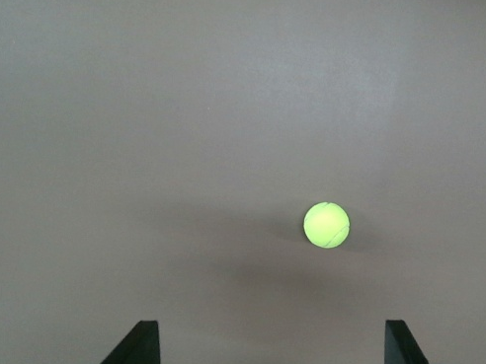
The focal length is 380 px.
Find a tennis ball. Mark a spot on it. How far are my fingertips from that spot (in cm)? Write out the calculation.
Where the fingertips would meet: pixel (273, 326), depth: about 16.4 cm
Tennis ball: pixel (325, 224), depth: about 53.6 cm
Forward = object depth - fingertip depth = 53.6 - 16.4 = 37.2 cm
Right of the fingertips: about 5.0 cm
Down from the fingertips: about -0.3 cm
Straight-line distance = sqrt(forward^2 + right^2 + down^2) = sqrt(37.2^2 + 5.0^2 + (-0.3)^2) = 37.5 cm
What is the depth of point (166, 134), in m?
0.570
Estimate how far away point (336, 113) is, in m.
0.563
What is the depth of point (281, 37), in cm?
54.9
